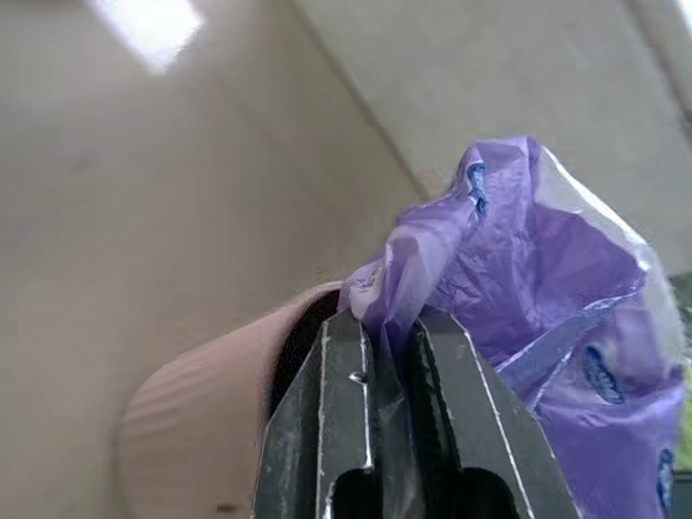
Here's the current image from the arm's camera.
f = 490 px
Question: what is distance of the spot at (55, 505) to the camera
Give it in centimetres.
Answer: 15.5cm.

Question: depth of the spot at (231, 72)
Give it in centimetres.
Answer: 28.7cm.

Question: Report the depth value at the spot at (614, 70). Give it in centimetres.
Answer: 28.2cm.

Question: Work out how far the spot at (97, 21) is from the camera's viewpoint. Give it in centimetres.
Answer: 23.0cm.

